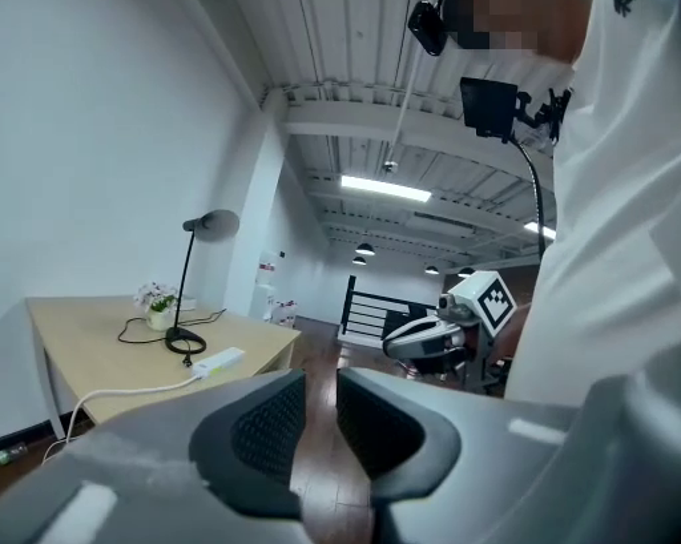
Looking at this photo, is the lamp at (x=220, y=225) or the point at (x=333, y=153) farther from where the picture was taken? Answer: the point at (x=333, y=153)
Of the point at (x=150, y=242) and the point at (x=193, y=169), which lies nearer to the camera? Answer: the point at (x=150, y=242)
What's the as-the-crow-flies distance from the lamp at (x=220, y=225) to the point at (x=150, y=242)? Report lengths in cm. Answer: 75.1cm
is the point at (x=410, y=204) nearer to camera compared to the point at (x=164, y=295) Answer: nope
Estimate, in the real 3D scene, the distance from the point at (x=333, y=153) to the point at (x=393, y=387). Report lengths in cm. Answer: 301.2cm
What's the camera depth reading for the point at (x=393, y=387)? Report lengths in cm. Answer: 7.7cm
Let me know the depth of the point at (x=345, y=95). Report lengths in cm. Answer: 158.4cm
